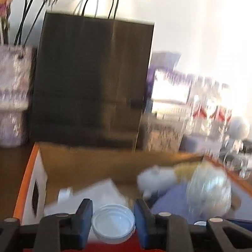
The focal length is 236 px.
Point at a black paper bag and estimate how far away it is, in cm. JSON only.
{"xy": [93, 78], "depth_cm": 51.4}
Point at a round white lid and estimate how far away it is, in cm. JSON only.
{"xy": [113, 225], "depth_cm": 13.6}
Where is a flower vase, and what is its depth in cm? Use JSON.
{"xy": [8, 100], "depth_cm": 48.4}
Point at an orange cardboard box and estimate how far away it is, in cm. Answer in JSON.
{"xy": [30, 182], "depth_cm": 27.6}
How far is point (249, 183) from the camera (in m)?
0.52
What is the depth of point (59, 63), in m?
0.49
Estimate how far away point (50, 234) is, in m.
0.08
